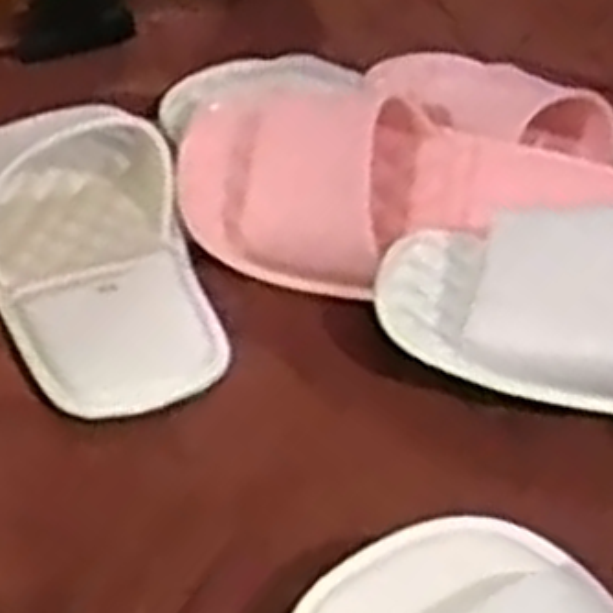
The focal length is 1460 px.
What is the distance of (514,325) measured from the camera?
2.075ft

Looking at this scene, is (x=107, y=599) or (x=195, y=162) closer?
(x=107, y=599)

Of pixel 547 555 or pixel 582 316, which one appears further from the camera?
pixel 582 316

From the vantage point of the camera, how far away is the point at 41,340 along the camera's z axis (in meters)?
0.700

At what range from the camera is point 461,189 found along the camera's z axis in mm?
723

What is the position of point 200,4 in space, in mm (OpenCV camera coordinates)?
(-76, -222, 1112)

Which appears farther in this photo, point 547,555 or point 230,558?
point 230,558

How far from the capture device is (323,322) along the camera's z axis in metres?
0.715

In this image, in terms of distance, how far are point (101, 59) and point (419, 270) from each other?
37.3 cm

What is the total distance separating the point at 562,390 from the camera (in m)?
0.633

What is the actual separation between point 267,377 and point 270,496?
8.5 cm

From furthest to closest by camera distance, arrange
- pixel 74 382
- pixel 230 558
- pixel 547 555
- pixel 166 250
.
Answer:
pixel 166 250, pixel 74 382, pixel 230 558, pixel 547 555

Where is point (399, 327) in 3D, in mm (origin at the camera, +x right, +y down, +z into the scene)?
(42, 9, 657)

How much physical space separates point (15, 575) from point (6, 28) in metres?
0.487

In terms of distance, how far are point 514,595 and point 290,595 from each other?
0.113m

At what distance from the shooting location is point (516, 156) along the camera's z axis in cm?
71.7

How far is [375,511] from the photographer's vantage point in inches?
23.53

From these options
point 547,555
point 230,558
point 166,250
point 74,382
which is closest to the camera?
point 547,555

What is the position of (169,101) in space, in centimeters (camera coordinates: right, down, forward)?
(-8.1, -12.2, 90.4)

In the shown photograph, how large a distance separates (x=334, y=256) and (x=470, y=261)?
70 millimetres

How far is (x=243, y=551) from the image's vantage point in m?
0.589

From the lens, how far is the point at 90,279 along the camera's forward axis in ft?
2.397

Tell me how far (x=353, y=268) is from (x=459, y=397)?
103mm
